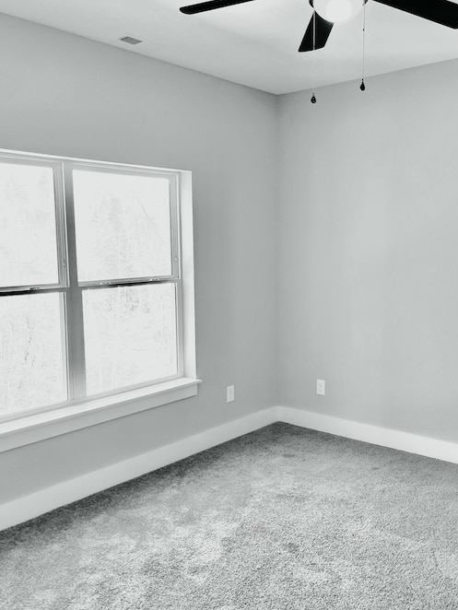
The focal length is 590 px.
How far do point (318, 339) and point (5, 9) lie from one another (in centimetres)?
281

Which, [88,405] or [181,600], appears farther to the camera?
[88,405]

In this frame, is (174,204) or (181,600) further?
(174,204)

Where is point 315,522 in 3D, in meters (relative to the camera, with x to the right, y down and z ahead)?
(0.44, 1.10, 2.95)

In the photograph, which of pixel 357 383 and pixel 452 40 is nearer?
pixel 452 40

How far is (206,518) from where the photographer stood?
301 centimetres

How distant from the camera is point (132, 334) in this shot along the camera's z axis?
364 cm

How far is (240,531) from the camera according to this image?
9.43ft

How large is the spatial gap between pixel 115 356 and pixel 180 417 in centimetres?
62

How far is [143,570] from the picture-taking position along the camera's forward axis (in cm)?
254

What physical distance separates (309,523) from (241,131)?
263 cm

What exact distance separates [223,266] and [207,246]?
0.21 metres

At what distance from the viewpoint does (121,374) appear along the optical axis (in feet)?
11.8

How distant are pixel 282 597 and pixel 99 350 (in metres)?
1.74

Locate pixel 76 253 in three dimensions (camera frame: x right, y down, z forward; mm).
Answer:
(-839, -280, 3285)

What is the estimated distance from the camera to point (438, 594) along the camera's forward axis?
233 centimetres

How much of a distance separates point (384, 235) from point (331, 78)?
1.10 meters

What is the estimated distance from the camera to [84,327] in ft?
11.1

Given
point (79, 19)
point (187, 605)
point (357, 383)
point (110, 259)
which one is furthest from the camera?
point (357, 383)

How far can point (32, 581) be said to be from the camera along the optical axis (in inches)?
97.4

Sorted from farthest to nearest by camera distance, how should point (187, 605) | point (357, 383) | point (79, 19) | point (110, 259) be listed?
1. point (357, 383)
2. point (110, 259)
3. point (79, 19)
4. point (187, 605)

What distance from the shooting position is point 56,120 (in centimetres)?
304

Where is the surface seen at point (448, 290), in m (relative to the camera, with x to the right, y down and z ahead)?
(1.37, -0.09, 3.66)
